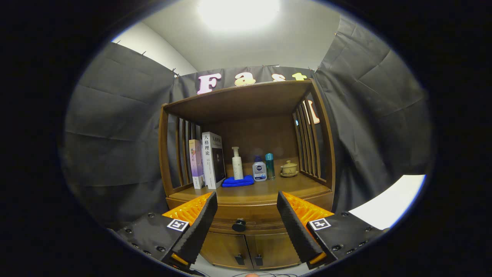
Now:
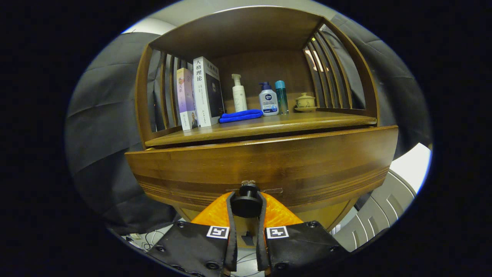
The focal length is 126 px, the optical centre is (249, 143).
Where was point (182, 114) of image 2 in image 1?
[194, 177]
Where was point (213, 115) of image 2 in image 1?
[217, 180]
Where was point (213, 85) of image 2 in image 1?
[218, 155]
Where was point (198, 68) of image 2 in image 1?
[206, 143]
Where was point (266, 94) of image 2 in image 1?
[257, 165]
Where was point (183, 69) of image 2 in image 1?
[194, 140]
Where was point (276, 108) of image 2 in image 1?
[264, 176]
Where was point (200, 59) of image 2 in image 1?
[208, 134]
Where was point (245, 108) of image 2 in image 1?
[241, 175]
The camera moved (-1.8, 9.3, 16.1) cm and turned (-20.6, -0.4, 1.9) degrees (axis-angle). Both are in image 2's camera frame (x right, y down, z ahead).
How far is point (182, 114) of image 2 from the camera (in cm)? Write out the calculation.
In image 1: (194, 177)
Lens distortion: too large to triangulate
Estimated depth ~ 33.0 cm
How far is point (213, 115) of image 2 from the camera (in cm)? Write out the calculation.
In image 1: (217, 180)
Lens distortion: too large to triangulate
Estimated depth ~ 36.1 cm
